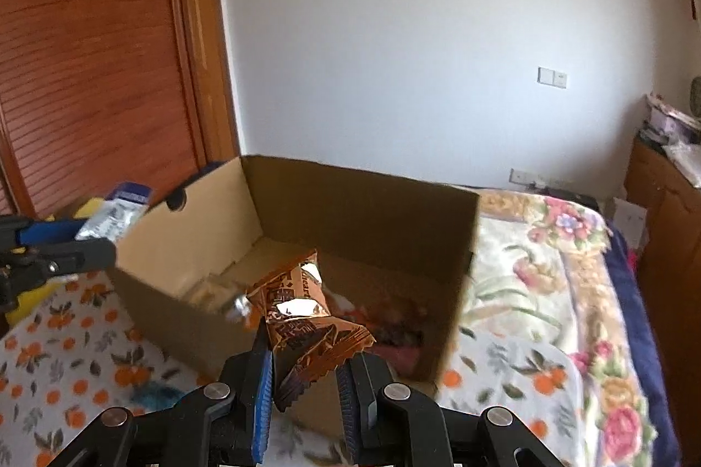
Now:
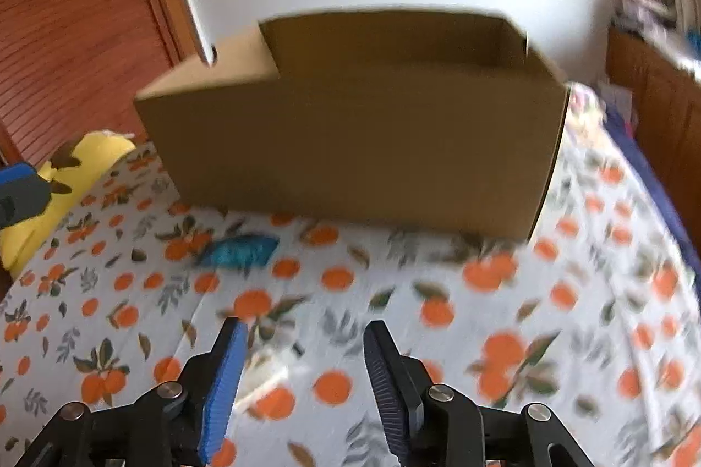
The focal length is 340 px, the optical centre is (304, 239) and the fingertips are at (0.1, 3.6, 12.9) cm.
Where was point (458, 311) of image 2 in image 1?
out of view
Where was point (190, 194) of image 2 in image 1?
[142, 331]
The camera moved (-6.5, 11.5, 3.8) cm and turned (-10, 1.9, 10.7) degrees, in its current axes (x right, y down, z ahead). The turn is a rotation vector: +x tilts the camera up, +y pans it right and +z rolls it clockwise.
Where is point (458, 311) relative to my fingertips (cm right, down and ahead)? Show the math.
Match in image 1: out of view, so can't triangulate
Depth by eye ≈ 18.8 cm
Right of the camera ≈ 9.4 cm
Down from the camera ≈ 4.4 cm
From the fingertips = (right, down, depth) − fingertips = (9.4, 4.4, 18.8) − (0.1, 3.6, 12.9) = (9.3, 0.8, 5.9) cm
Between the fingers? no
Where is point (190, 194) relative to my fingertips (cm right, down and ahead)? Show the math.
Match in image 1: (142, 331)
Lens distortion: too large to triangulate
Depth by eye ≈ 30.2 cm
Right of the camera ≈ -10.6 cm
Down from the camera ≈ -4.1 cm
From the fingertips = (right, down, depth) − fingertips = (-10.6, -4.1, 30.2) − (0.1, 3.6, 12.9) = (-10.7, -7.7, 17.3) cm
Between the fingers? no
